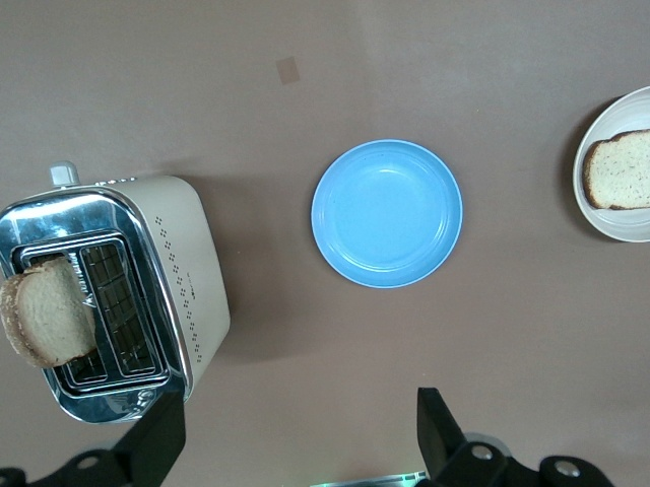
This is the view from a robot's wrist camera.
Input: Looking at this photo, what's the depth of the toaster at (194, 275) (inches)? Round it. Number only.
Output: 18
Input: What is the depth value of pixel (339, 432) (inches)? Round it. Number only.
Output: 25
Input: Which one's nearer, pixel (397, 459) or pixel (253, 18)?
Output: pixel (253, 18)
